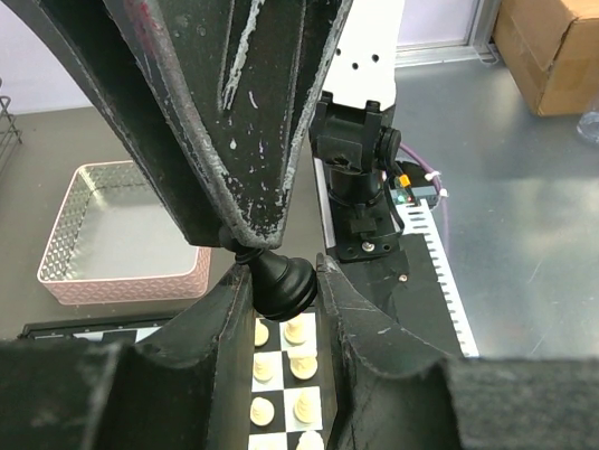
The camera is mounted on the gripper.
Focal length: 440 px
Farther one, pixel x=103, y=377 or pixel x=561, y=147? pixel x=561, y=147
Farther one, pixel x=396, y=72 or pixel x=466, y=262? pixel x=396, y=72
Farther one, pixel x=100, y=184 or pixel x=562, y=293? pixel x=100, y=184
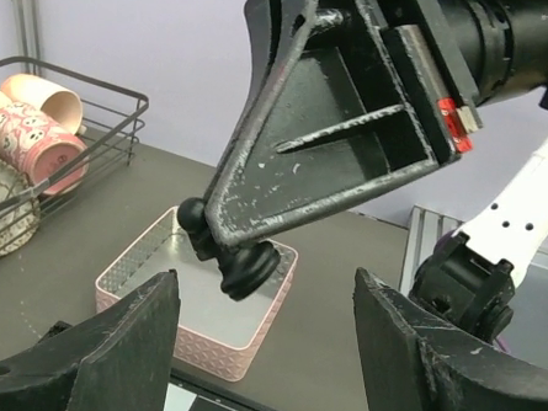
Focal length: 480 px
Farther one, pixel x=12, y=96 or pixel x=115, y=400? pixel x=12, y=96
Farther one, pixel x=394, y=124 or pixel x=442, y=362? pixel x=394, y=124
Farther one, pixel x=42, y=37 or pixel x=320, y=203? pixel x=42, y=37
